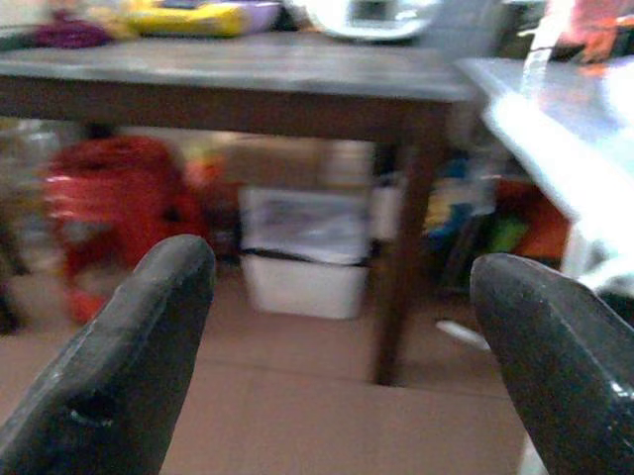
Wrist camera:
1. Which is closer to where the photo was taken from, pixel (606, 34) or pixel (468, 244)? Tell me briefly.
Between pixel (606, 34) and pixel (468, 244), the lens is nearest to pixel (606, 34).
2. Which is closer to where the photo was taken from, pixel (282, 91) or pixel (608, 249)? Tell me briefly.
Between pixel (282, 91) and pixel (608, 249), the lens is nearest to pixel (608, 249).
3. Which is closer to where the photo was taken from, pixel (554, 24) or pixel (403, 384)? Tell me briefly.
Between pixel (554, 24) and pixel (403, 384), the lens is nearest to pixel (554, 24).
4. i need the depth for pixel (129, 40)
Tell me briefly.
The camera is separated from pixel (129, 40) by 82.9 cm.
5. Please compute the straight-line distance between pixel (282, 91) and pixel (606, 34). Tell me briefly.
Measured point to point, pixel (282, 91) and pixel (606, 34) are 59.5 cm apart.
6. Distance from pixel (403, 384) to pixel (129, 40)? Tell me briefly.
The Euclidean distance from pixel (129, 40) to pixel (403, 384) measures 97.9 cm.
